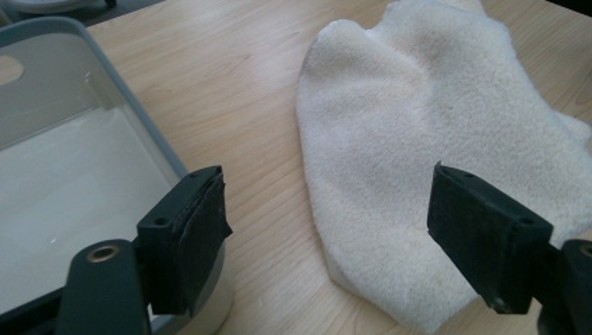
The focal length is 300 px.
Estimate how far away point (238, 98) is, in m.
0.309
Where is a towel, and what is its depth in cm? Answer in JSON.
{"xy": [418, 95], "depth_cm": 20.0}
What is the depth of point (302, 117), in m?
0.257
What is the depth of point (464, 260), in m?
0.082
